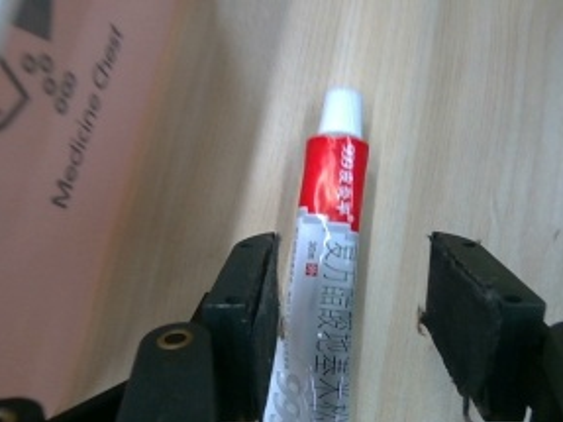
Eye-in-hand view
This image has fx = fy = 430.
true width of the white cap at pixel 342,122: 0.5 in
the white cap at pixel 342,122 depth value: 5.4 in
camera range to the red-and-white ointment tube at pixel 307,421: 4.8 in
